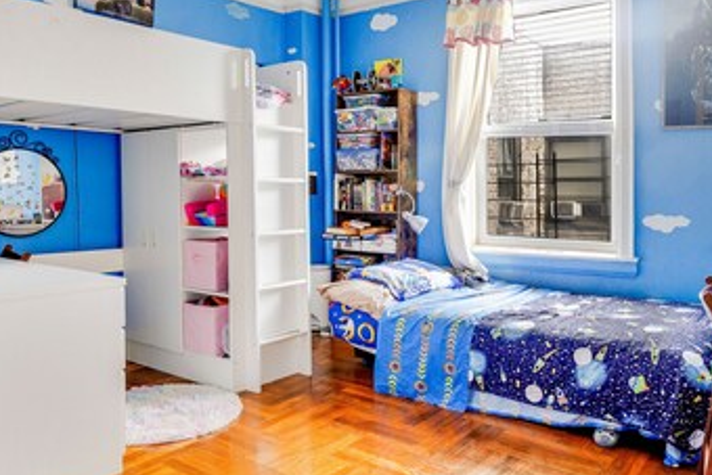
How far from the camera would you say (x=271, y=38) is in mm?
5136

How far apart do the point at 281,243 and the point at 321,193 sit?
4.25 feet

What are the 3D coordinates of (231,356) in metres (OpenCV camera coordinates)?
(-0.72, 0.68, 3.70)

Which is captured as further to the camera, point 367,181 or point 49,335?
point 367,181

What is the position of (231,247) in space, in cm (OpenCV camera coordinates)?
(-72, 5, 368)

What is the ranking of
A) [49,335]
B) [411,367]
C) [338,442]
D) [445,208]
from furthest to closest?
[445,208], [411,367], [338,442], [49,335]

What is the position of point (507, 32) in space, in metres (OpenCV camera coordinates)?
(1.03, -1.40, 4.24)

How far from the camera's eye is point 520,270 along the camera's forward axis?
4457 mm

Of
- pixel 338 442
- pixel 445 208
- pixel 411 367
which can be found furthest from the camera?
pixel 445 208

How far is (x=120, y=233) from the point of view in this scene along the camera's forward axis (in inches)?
167

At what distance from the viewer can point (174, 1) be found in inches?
172

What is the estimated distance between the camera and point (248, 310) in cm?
364

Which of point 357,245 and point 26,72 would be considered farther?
point 357,245

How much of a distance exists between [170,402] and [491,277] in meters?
2.36

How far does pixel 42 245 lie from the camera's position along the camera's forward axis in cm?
381

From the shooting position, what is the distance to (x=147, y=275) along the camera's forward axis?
409 centimetres

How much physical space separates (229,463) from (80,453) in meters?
0.59

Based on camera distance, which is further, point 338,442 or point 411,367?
point 411,367

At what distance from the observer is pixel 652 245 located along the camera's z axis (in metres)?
3.90

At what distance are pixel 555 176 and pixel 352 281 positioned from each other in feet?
5.19

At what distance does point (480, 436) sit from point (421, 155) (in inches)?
92.4

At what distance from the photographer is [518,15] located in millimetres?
4421

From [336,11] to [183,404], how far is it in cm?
337
